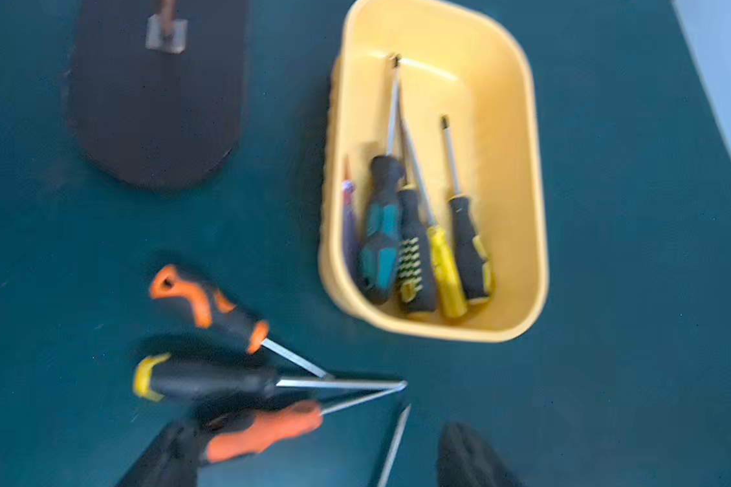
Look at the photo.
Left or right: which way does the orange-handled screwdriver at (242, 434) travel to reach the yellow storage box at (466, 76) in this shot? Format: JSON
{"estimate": "right"}
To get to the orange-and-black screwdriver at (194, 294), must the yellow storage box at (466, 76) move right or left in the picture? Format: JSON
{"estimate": "left"}
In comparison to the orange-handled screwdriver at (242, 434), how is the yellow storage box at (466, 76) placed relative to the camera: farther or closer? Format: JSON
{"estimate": "farther"}
